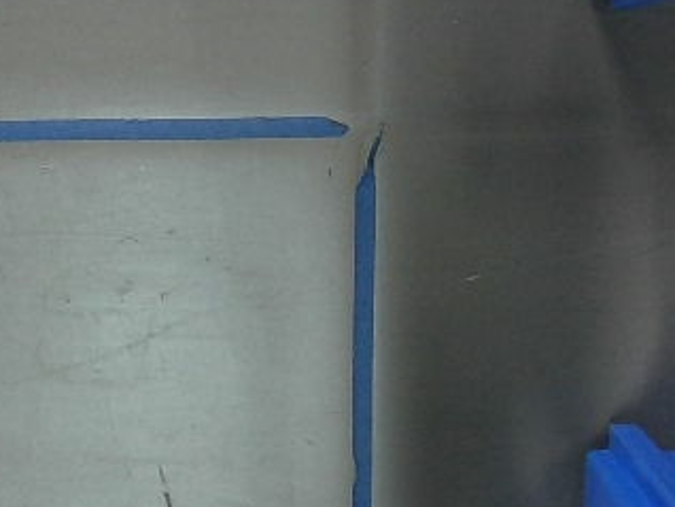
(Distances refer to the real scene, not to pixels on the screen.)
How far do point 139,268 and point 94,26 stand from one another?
0.395ft

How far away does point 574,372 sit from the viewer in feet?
1.622

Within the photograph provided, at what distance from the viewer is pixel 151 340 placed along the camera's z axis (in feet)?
1.626

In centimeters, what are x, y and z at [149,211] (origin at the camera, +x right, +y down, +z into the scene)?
(-9.4, -2.1, 48.5)

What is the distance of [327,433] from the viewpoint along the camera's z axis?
0.502 meters

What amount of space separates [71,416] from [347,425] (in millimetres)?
144

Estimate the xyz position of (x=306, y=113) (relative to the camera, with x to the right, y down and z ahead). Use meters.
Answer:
(-0.015, -0.068, 0.476)

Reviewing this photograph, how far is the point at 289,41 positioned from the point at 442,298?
145 mm

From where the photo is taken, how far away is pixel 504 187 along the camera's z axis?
18.91 inches

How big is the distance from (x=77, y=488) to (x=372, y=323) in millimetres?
180

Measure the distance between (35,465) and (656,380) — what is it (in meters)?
0.320

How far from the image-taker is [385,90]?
0.474 m

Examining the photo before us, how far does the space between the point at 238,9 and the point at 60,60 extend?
0.091m

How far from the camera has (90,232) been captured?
1.597 ft

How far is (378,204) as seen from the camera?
1.583 feet

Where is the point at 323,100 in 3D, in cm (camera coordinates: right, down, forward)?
(-0.7, -7.3, 47.5)

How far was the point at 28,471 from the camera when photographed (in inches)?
20.00

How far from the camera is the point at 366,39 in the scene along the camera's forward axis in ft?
1.543
